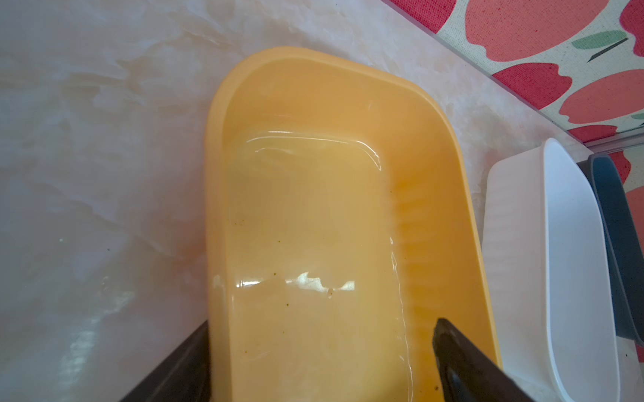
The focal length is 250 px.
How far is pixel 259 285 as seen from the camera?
15.3cm

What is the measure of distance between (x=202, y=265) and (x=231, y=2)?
169 millimetres

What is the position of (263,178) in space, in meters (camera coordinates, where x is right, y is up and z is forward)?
(-0.038, 0.014, 0.163)

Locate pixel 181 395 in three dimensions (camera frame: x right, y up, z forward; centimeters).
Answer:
(-4.0, -5.1, 7.4)

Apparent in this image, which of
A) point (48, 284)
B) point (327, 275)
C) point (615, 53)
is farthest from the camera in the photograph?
point (615, 53)

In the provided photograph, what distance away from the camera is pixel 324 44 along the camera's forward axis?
0.691ft

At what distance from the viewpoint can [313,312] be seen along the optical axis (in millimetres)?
166

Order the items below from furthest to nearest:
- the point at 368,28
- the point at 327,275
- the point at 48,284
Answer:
the point at 368,28, the point at 327,275, the point at 48,284

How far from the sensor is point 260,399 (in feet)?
0.477

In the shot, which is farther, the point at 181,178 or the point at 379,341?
the point at 379,341

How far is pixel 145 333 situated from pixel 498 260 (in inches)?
11.76

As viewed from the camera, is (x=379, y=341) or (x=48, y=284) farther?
(x=379, y=341)

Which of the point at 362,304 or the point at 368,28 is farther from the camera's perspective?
the point at 368,28

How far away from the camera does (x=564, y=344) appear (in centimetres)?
27.7

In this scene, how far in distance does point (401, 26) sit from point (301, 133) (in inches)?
7.73

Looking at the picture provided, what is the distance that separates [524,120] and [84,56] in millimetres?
538

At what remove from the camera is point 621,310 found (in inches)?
12.56

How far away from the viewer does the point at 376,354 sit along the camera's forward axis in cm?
18.4

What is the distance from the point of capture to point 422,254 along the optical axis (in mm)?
193

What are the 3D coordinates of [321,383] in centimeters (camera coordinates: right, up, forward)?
(0.0, -10.6, 16.2)

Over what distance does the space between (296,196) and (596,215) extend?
1.296 ft

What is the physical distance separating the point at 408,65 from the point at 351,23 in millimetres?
79

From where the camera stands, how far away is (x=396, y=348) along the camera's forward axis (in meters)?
0.193
